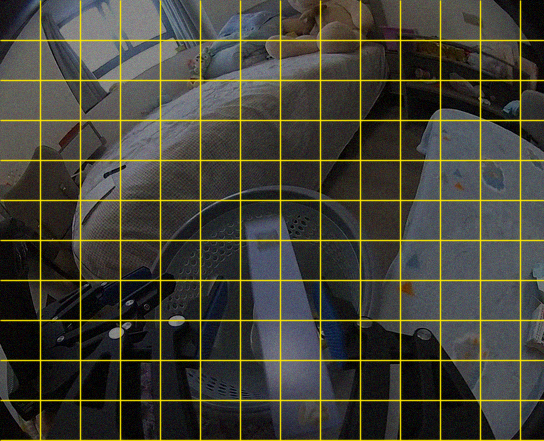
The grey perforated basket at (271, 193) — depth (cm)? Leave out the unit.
26.8

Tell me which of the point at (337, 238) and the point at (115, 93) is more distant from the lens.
point at (115, 93)

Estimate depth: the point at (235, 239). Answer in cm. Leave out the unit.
32.3

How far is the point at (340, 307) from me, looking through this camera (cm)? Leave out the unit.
9.0

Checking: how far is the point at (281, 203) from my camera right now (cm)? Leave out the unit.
27.1

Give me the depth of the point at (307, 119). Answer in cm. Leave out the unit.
61.5

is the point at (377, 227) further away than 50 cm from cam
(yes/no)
Yes.

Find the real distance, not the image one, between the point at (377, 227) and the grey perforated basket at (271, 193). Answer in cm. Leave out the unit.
57.1

